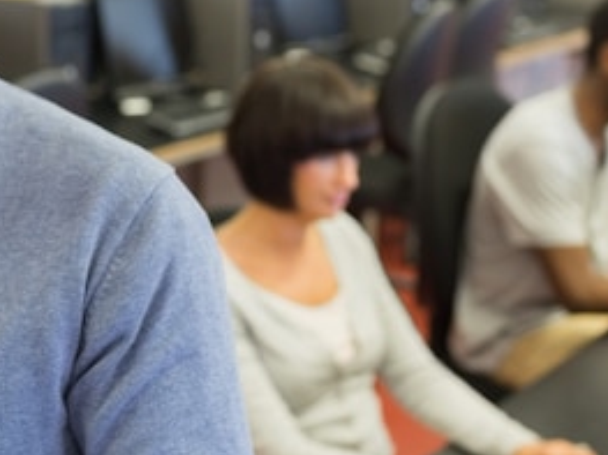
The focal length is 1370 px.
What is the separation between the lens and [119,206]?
0.93m

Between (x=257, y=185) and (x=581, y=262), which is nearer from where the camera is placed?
(x=257, y=185)

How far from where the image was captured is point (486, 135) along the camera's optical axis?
2822mm

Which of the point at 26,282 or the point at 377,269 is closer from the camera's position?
the point at 26,282

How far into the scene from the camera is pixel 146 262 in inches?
36.0

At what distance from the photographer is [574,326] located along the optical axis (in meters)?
2.66

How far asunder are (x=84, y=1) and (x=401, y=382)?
2.18m

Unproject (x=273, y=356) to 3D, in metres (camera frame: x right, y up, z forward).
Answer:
(-0.04, -0.18, 1.95)

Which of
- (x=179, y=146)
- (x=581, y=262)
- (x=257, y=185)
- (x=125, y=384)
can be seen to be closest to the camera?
(x=125, y=384)

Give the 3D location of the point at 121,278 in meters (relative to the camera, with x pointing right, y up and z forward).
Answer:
(-0.12, -0.03, 0.91)

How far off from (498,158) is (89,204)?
1813 mm

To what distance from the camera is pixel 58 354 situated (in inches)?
36.0

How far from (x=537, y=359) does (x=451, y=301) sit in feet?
0.67

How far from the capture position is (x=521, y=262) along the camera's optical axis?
8.77 feet

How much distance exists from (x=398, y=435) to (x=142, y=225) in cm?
237

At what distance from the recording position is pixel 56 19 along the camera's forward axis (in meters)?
3.80

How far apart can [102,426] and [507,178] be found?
1.82 meters

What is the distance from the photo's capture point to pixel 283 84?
79.7 inches

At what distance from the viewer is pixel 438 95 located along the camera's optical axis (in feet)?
8.97

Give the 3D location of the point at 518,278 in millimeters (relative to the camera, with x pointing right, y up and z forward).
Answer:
(416, -98, 2676)

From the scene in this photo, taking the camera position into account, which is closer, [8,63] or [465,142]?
[465,142]

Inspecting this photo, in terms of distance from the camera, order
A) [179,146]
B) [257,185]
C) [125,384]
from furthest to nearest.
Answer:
[179,146]
[257,185]
[125,384]

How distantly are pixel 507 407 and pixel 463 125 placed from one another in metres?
0.82
